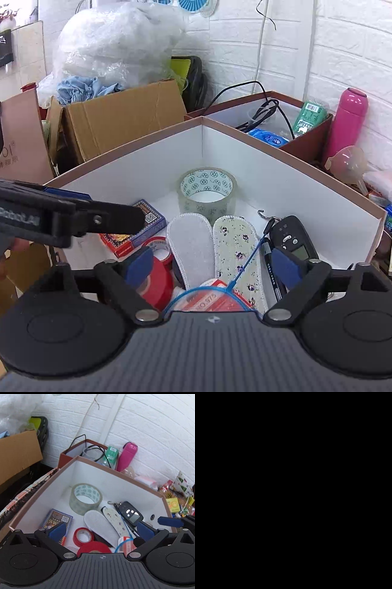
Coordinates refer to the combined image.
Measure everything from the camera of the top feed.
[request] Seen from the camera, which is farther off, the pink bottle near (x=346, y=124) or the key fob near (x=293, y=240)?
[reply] the pink bottle
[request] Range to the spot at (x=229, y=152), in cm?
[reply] around 33.4 centimetres
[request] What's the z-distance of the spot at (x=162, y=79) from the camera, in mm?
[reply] around 610 millimetres
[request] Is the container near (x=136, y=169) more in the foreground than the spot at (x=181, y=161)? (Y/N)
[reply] Y
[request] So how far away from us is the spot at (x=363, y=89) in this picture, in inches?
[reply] around 13.4 inches
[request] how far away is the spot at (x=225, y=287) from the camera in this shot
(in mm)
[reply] around 208 millimetres
